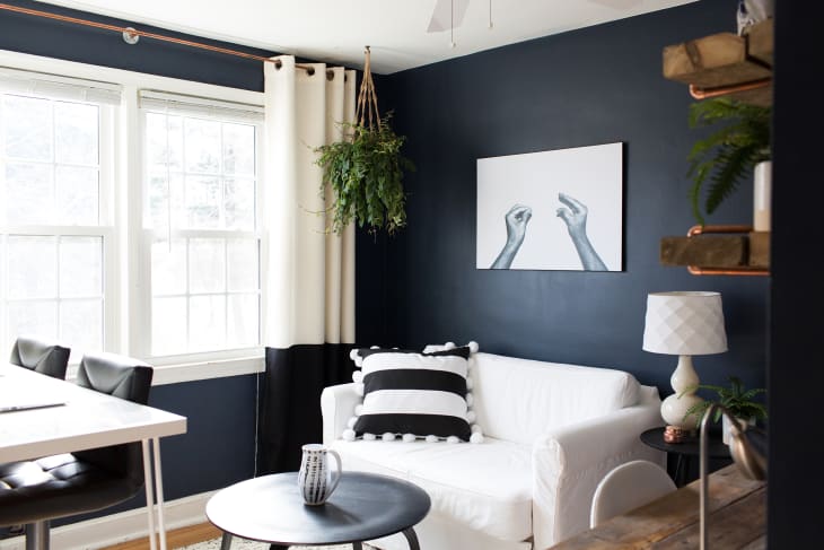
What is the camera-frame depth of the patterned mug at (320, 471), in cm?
263.7
